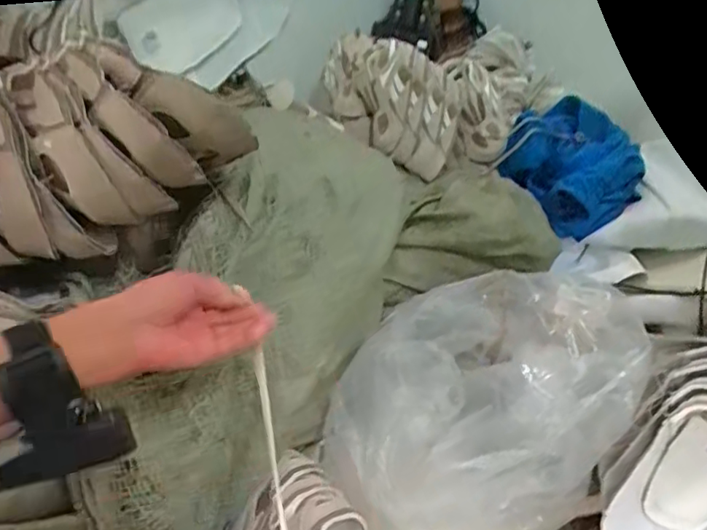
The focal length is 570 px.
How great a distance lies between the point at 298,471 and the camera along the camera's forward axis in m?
0.666

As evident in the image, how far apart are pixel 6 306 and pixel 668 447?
695 mm

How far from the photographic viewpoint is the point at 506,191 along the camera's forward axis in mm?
1057

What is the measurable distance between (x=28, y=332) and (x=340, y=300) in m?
0.342

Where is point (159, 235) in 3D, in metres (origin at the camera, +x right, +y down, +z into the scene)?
(-0.207, -0.032, 0.604)

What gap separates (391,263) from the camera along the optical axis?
1015mm

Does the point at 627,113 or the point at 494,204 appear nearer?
the point at 494,204

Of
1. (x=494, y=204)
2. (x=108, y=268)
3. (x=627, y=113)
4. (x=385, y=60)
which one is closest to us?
(x=108, y=268)

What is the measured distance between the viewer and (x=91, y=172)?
1.415 feet

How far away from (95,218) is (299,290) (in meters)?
0.219

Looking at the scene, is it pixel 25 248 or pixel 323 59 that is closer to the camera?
pixel 25 248

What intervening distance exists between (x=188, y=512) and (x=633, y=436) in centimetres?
49.4

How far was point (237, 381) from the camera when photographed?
585 mm

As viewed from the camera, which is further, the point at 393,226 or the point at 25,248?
the point at 393,226

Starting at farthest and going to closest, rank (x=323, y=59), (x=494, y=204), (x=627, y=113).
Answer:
(x=627, y=113), (x=323, y=59), (x=494, y=204)

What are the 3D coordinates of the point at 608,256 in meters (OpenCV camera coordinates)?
(0.576, -0.019, 1.273)

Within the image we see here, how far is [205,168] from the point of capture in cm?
54.7

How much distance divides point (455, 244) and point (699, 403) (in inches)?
18.95

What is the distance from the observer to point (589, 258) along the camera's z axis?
128.3 cm

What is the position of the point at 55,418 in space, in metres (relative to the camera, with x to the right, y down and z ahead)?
(-0.169, 0.087, 0.320)

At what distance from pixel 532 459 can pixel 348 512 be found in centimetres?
21.2

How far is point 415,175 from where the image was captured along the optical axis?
122.7 centimetres

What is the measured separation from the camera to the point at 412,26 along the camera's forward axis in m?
1.551
